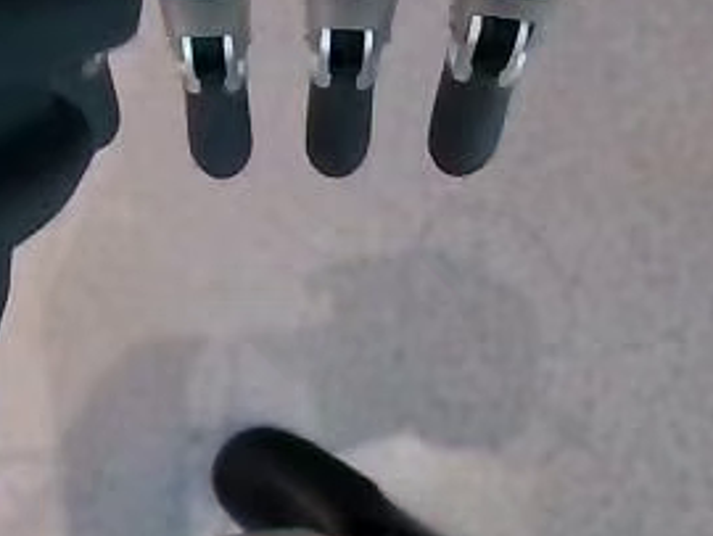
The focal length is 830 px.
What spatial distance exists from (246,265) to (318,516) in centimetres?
17.3

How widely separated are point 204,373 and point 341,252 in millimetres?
123

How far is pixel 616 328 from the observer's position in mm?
535

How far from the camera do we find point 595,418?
1.727 feet

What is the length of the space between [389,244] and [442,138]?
13.77 inches

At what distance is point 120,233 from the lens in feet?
1.866

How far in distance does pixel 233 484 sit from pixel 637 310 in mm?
273

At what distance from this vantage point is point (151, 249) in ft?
1.855

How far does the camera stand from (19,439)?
54.8cm

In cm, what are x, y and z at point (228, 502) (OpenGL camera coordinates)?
(-8.2, -15.1, -51.9)

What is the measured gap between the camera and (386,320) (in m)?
0.546

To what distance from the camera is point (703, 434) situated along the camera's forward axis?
0.521 metres

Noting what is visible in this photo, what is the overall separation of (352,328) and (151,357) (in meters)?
0.138

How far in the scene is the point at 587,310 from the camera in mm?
538

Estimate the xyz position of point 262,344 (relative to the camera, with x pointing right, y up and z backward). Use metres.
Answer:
(-0.062, -0.051, -0.549)

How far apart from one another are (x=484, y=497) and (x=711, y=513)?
12.9 centimetres

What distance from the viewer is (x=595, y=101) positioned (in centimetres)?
56.2

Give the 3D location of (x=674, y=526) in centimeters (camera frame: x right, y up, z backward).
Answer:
(18.7, -15.5, -51.2)
